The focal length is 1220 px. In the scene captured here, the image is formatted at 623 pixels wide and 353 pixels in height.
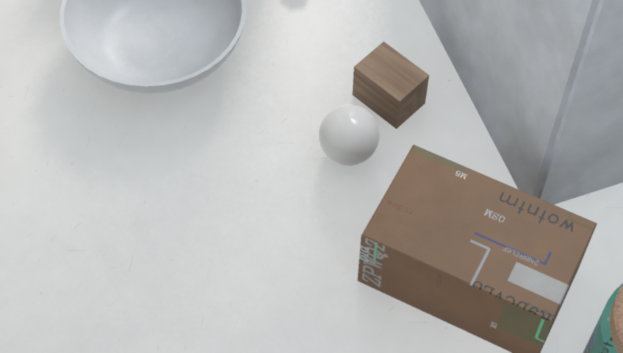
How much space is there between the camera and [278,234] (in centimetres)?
84.0

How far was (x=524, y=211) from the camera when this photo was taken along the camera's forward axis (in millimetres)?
777

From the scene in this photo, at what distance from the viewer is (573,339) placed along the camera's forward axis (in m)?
0.800

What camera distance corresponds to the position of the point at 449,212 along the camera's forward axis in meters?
0.776

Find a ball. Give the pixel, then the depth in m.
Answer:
[349, 134], 0.837 m

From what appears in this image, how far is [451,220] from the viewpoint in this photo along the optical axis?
0.773 meters

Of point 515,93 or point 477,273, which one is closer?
point 477,273

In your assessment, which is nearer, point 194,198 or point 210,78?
point 194,198

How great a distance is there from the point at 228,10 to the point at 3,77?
175mm

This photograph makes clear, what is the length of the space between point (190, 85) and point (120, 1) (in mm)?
92

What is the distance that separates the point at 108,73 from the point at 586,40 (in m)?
0.364

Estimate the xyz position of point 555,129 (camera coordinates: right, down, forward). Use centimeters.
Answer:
(15.3, -2.9, 77.1)

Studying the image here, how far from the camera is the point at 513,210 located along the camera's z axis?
30.59 inches

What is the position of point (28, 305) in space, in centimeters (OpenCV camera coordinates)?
(-18.8, 8.5, 81.1)

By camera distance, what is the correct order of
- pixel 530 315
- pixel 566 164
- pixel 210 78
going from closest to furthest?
pixel 530 315
pixel 566 164
pixel 210 78

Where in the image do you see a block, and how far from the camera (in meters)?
[390,84], 0.865 meters

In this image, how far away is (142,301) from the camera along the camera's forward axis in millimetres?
813

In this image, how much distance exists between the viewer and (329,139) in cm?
84.2

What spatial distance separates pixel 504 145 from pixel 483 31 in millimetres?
83
